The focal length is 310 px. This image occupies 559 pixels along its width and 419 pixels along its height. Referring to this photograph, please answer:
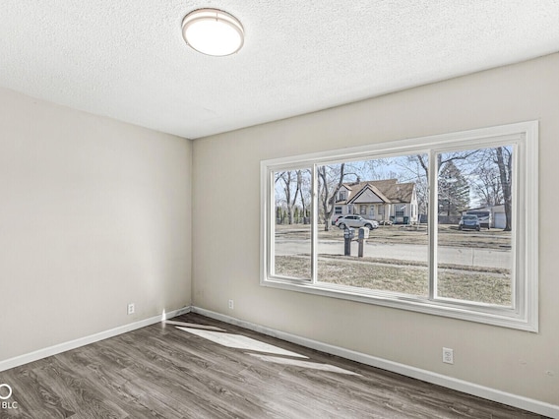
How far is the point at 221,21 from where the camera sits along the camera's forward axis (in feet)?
5.92

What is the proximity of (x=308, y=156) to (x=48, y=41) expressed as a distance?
239 cm

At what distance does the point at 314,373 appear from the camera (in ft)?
9.27

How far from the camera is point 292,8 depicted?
5.76 feet

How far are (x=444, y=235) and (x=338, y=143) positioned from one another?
134 centimetres

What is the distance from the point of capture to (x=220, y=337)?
11.8ft

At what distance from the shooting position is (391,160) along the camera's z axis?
9.94 feet

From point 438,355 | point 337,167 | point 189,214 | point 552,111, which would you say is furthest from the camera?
point 189,214

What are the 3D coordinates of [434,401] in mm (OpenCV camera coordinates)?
(1179, 1466, 2399)

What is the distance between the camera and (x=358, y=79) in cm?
263

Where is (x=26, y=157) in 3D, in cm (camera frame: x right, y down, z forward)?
(-242, -49, 294)

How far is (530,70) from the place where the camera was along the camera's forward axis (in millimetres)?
2316

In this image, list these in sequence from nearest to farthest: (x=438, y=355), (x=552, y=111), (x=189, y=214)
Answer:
(x=552, y=111) < (x=438, y=355) < (x=189, y=214)

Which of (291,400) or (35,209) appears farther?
(35,209)

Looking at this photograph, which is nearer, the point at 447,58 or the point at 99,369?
the point at 447,58

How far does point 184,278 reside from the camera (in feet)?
14.8

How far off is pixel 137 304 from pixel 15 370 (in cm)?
129

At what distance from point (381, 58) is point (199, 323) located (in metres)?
3.62

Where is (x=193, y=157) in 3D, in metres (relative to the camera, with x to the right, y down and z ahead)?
(-1.28, -0.77, 4.61)

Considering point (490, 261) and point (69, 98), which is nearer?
point (490, 261)

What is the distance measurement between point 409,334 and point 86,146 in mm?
3799

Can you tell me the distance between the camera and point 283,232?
3.80m

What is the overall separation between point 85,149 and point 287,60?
2484mm
